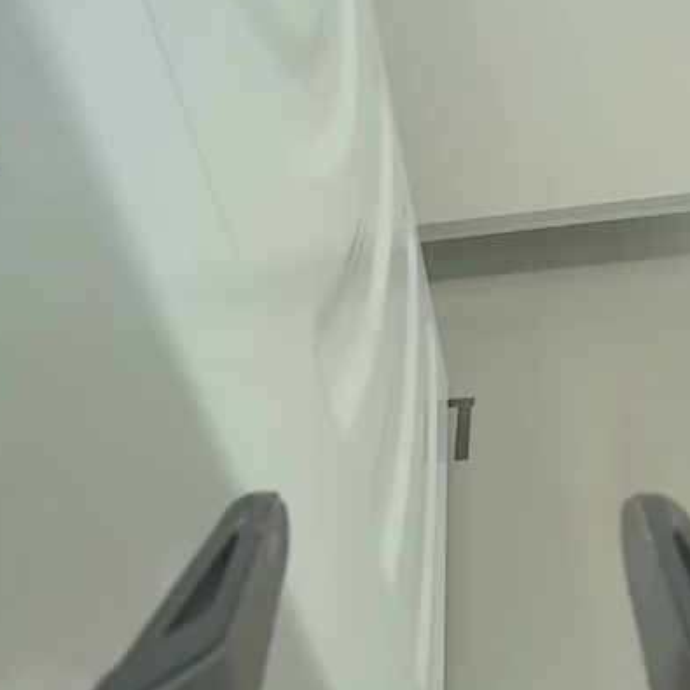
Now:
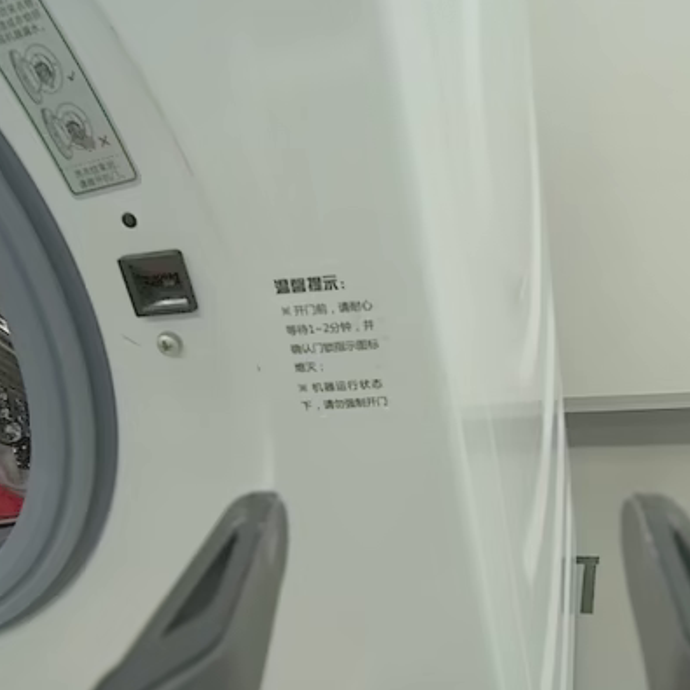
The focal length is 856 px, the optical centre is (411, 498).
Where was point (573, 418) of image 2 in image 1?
[435, 244]
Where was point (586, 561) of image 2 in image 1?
[460, 403]
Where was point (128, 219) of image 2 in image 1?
out of view
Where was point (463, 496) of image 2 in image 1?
[150, 303]
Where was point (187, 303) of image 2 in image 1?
out of view
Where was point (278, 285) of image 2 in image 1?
out of view
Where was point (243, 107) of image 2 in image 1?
out of view
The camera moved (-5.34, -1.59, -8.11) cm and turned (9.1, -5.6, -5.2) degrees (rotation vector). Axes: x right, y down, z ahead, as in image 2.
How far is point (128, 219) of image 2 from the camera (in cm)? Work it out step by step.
In image 1: out of view, so can't triangulate
Estimated depth: about 26.5 cm
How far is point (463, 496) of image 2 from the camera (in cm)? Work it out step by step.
In image 1: (150, 303)
Lens distortion: small
With the camera's turn undone = (150, 303) rotated by (-9.1, 5.6, 5.2) degrees = (256, 427)
Shift in x = 256 - 463 = -207 px
Pixels from centre = 256 - 411 = -155 px
Depth = (focal length * move right - pixels from centre * move ahead) / shift = (856 * (-5.34) - (-155) * (-8.11)) / (-207) = (-4571.04 - 1257.05) / (-207) = -5828.09 / (-207) = 28.2 cm
